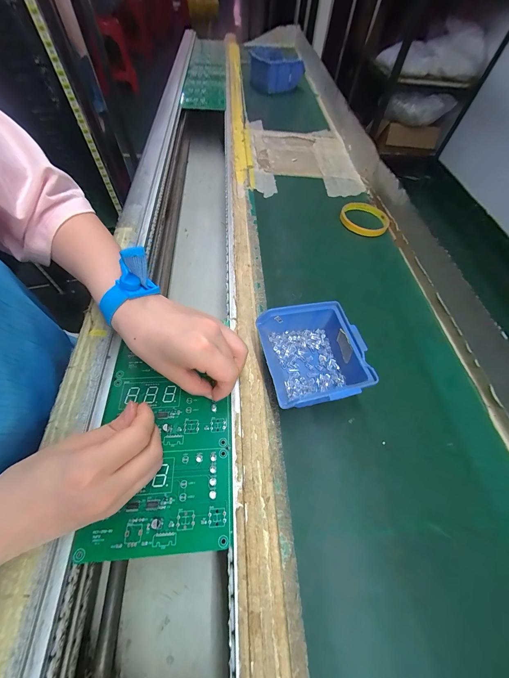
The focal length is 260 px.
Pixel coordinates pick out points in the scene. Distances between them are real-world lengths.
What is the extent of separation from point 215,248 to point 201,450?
0.440 m

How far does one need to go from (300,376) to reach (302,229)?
0.279 m

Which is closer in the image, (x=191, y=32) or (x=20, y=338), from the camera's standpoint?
(x=20, y=338)

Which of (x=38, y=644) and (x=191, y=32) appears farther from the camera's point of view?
(x=191, y=32)

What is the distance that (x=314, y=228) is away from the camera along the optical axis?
1.460 feet

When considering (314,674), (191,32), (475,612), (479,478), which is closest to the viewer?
(314,674)

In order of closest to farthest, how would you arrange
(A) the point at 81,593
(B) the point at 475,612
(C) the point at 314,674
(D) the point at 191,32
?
1. (C) the point at 314,674
2. (B) the point at 475,612
3. (A) the point at 81,593
4. (D) the point at 191,32

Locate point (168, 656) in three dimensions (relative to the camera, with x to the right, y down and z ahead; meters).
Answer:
(-0.083, 0.305, 0.245)

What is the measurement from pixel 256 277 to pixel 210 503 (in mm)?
270

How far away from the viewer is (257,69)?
84.9cm

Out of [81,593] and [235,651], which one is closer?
[235,651]

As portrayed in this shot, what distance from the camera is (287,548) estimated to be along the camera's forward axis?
0.201 metres

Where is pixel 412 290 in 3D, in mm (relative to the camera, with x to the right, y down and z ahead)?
(234, -71, 377)

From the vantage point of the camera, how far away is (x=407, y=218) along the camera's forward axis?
1.437ft

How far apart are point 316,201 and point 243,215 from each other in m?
0.157

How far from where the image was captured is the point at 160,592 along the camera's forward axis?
26.8 cm

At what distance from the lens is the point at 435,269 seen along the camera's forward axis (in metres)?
0.347

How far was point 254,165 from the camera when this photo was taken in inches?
21.56

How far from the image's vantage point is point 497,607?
19.0 cm

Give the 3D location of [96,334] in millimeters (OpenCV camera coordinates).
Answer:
(-182, -5, 295)

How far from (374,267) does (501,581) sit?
0.374m

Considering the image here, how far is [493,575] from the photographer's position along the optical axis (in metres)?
0.201

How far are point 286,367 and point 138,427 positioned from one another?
0.517 ft
